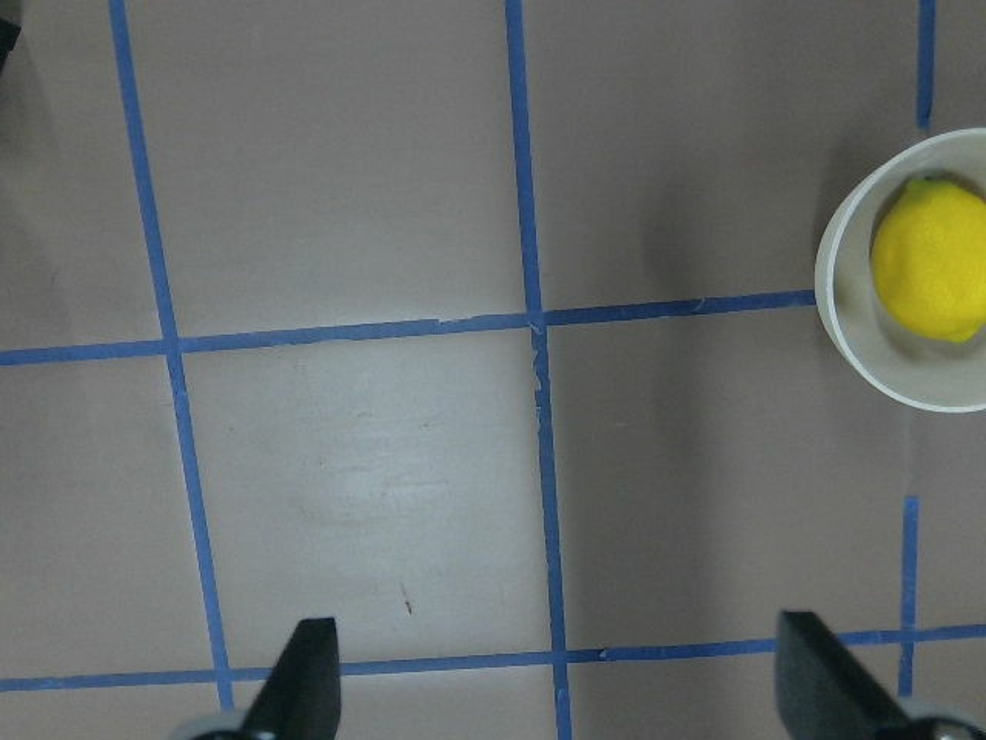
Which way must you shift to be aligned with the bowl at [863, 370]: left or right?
right

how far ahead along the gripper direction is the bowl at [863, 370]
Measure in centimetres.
23.6 cm

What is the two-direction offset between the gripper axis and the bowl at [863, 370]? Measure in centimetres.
18.6 cm right, then 3.2 cm up

